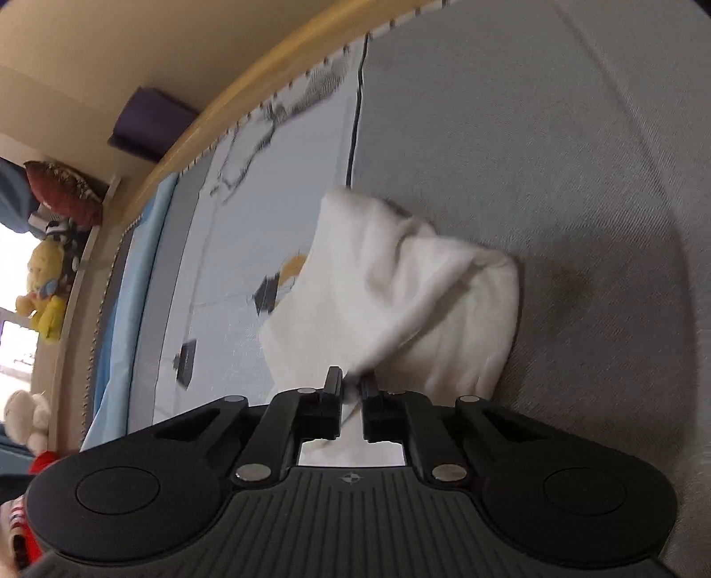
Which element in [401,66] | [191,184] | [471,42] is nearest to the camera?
[471,42]

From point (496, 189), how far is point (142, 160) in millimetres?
1173

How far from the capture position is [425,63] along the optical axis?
0.720 ft

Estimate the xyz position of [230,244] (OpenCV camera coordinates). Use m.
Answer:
(-0.134, -0.059, 0.343)

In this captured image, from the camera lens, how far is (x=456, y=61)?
19.8 centimetres

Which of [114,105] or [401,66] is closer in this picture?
[401,66]

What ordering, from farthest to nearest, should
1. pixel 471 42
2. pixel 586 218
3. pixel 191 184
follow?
1. pixel 191 184
2. pixel 471 42
3. pixel 586 218

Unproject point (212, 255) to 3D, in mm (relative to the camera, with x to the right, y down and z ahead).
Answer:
(-168, -52, 371)

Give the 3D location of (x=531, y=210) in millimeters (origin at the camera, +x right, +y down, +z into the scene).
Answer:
(86, -43, 141)

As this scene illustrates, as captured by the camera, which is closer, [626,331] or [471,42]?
[626,331]

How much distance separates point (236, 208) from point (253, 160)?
68 millimetres

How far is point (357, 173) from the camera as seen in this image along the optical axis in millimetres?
234

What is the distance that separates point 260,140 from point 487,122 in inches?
12.11

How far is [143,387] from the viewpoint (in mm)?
449

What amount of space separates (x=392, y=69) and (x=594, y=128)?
19.2 cm

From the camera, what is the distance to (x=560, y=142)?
0.135 m

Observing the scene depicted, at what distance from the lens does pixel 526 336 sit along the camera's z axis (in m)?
0.129

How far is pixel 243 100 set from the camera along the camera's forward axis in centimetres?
42.8

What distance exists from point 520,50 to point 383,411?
24.3cm

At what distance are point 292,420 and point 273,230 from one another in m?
0.235

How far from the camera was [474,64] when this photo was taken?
18.5cm

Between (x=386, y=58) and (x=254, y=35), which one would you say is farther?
(x=254, y=35)

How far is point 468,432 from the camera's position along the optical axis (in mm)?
76
